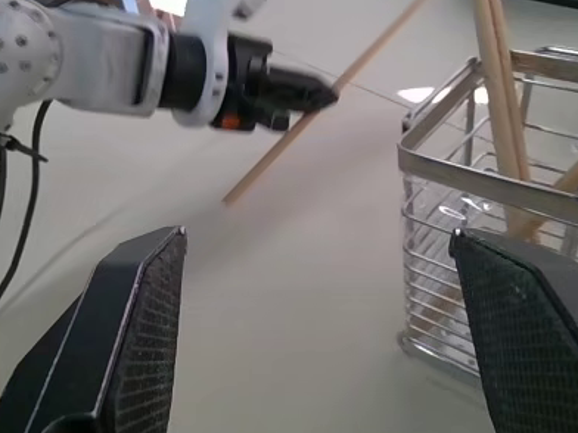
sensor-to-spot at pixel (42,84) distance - 284 mm
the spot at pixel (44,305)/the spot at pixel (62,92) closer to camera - The spot at pixel (62,92)
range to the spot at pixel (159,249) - 82 mm
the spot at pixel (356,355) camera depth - 320 mm
